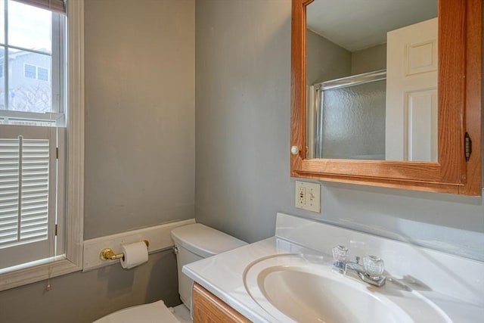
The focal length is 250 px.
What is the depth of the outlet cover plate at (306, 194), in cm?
103.5
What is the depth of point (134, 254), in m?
1.319
